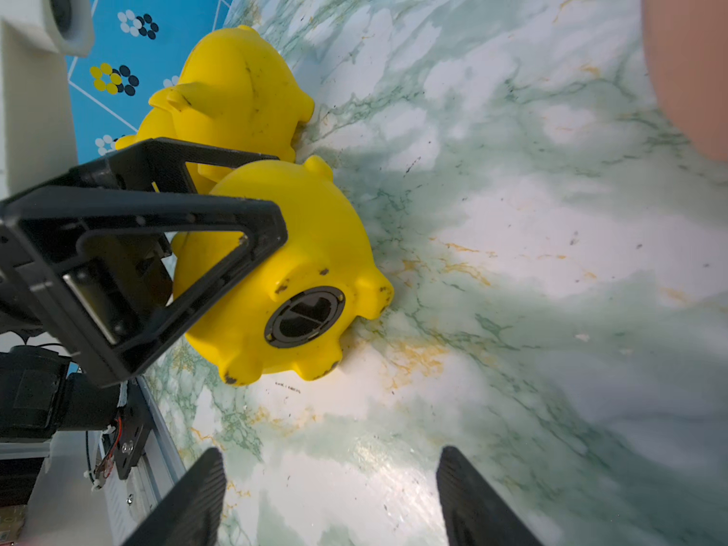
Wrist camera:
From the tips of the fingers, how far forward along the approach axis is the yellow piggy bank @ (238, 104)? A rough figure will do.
22cm
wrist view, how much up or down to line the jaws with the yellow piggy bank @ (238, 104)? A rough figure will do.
up: 9cm
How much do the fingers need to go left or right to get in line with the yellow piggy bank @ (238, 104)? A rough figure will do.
left: 7cm
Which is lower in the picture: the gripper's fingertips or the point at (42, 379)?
the gripper's fingertips
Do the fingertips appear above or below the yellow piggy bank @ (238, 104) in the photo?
below
